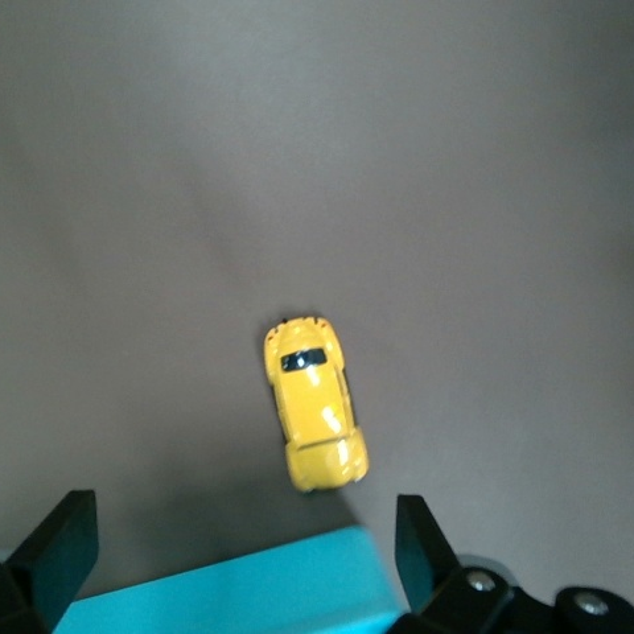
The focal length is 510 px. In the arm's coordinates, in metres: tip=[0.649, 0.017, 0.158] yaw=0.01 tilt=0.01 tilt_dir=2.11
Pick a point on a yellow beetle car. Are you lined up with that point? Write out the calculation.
Yellow beetle car: at (315, 403)
Where the gripper would land: (266, 388)
Error right in the picture: about 0.028 m
Error up in the picture: about -0.002 m
Picture right, in the arm's axes = (cos(yaw), sin(yaw)) = (cos(0.01), sin(0.01)) = (1.000, 0.010)
Picture up, in the arm's axes = (-sin(yaw), cos(yaw)) = (-0.010, 1.000)
Move = error right * picture right + error up * picture up = 0.028 * (1.000, 0.010) + (-0.002) * (-0.010, 1.000) = (0.028, -0.002) m
Goal = tip + move = (0.649, 0.017) + (0.028, -0.002) = (0.677, 0.015) m
Distance to move = sqrt(0.028^2 + (-0.002)^2) = 0.028 m
Lined up (within 0.02 m)? 0.028 >= 0.02, so no
